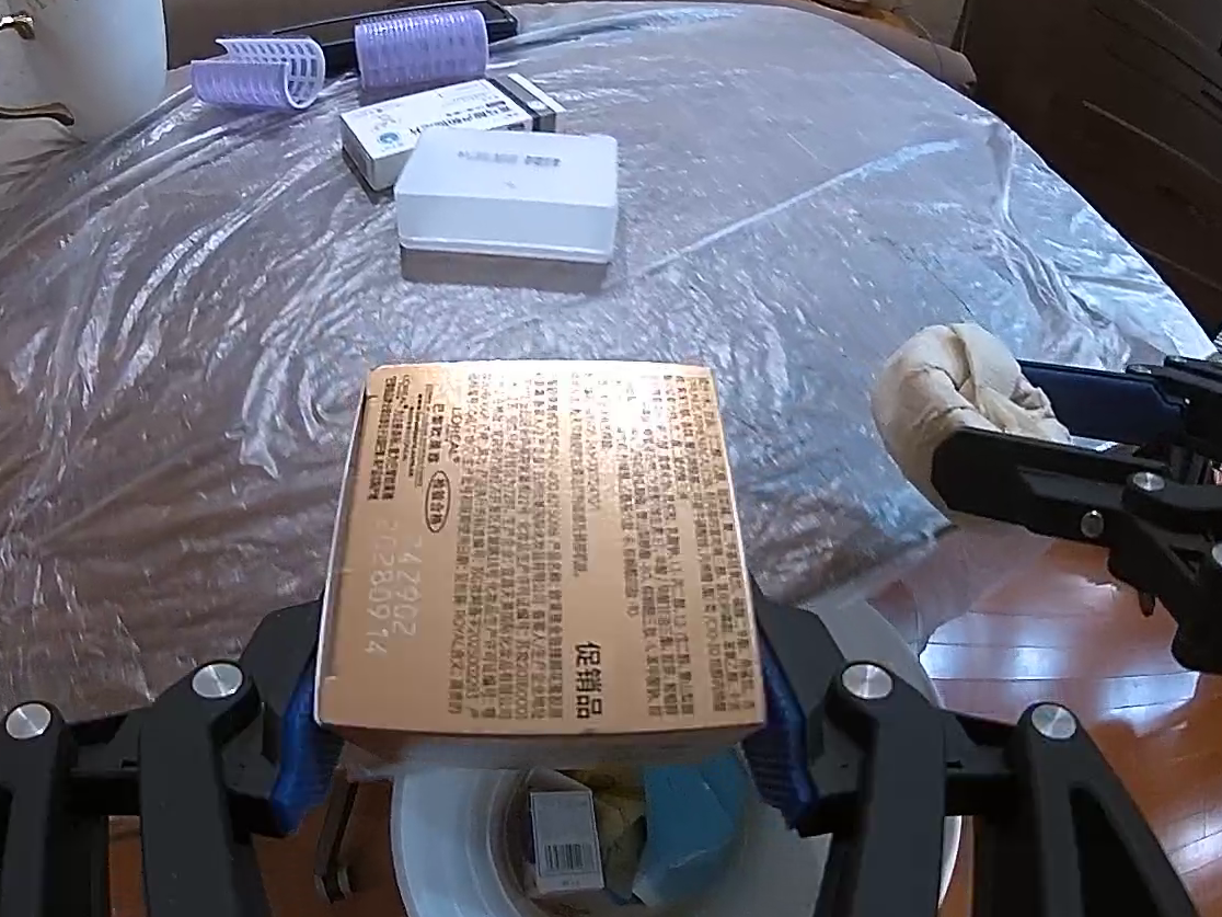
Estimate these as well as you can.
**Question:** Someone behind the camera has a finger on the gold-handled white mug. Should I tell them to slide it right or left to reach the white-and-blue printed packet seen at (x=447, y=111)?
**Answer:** right

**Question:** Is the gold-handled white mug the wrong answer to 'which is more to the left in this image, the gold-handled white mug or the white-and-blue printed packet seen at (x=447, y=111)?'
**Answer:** no

